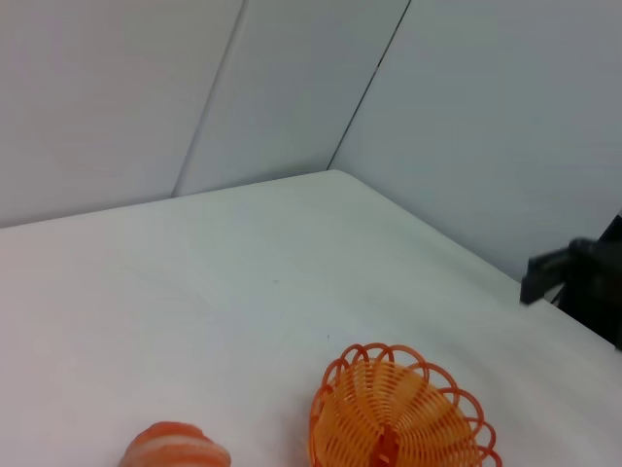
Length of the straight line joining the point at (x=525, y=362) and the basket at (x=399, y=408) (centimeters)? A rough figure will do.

27 centimetres

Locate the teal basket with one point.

I don't see any teal basket in this image.

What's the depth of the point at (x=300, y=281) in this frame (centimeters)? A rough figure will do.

58 centimetres

